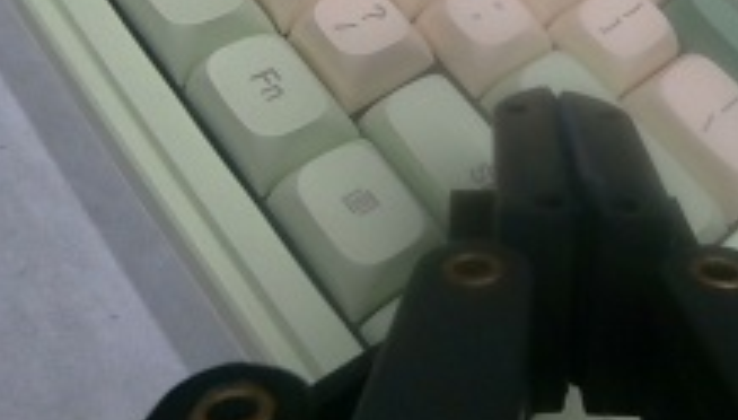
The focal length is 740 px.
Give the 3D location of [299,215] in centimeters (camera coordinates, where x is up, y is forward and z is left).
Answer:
(0.0, 10.6, 0.9)

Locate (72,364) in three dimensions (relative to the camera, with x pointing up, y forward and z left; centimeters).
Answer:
(-2.3, 12.2, 4.3)

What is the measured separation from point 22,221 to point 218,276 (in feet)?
0.136

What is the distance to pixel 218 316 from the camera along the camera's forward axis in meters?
0.114

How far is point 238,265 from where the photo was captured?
4.29 inches

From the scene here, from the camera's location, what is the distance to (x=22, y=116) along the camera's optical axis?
0.457 feet

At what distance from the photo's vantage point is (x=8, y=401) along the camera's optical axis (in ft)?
0.391

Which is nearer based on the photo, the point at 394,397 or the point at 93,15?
the point at 394,397

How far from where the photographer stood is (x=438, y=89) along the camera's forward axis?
11.1 cm

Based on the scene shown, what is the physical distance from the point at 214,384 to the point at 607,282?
3.7 cm

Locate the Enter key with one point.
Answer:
(580, 79)

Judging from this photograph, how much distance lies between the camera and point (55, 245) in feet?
0.425

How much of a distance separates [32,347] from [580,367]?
8.5 cm

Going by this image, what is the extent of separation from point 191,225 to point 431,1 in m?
0.052

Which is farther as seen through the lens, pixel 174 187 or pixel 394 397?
pixel 174 187

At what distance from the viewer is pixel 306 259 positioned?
10.8cm

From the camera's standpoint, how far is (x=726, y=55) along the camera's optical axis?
4.58 inches
